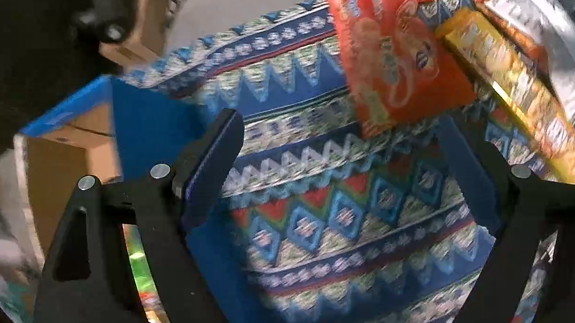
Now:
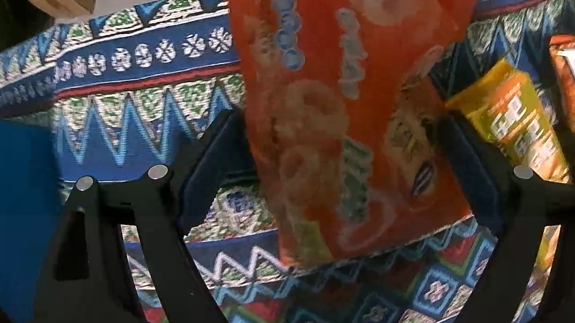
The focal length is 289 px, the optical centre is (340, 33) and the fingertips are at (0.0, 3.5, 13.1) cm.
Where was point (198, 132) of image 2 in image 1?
[310, 72]
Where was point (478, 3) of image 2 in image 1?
out of view
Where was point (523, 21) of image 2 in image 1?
out of view
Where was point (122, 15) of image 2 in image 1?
[256, 21]
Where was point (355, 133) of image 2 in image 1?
[383, 33]
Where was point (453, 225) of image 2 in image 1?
[464, 109]
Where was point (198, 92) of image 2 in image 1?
[309, 50]
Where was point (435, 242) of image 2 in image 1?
[453, 122]
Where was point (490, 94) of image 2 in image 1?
[458, 24]
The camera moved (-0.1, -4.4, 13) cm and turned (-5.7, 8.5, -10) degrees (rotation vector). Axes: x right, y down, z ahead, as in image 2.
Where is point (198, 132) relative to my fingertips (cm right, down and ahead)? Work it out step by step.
In image 1: (310, 72)
Lens distortion: too large to triangulate
Depth ≈ 11.5 cm
Right of the camera ≈ -6.5 cm
Down from the camera ≈ 4.5 cm
From the fingertips = (right, down, depth) - fingertips = (-6.5, 4.5, 11.5) - (0.0, 3.5, 13.1) = (-6.5, 1.0, -1.6) cm
Between the fingers? no
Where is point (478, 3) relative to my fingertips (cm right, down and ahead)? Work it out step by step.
In image 1: out of view, so can't triangulate
Depth ≈ 13.6 cm
Right of the camera ≈ 7.1 cm
Down from the camera ≈ -1.5 cm
From the fingertips = (right, down, depth) - fingertips = (7.1, -1.5, 13.6) - (0.0, 3.5, 13.1) = (7.1, -5.0, 0.5) cm
Between the fingers? no
